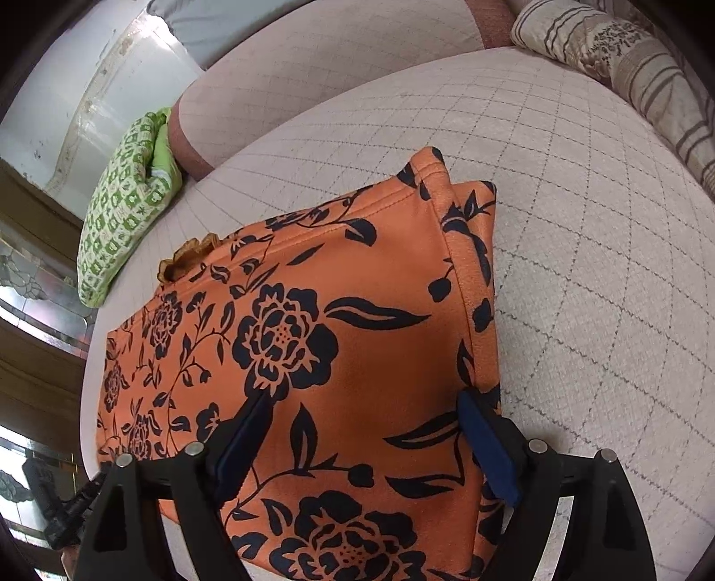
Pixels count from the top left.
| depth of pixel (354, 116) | 32.5 centimetres |
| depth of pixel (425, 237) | 14.3 centimetres |
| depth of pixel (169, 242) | 44.6 centimetres |
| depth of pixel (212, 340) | 18.8 centimetres |
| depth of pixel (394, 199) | 16.5 centimetres |
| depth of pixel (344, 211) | 18.2 centimetres |
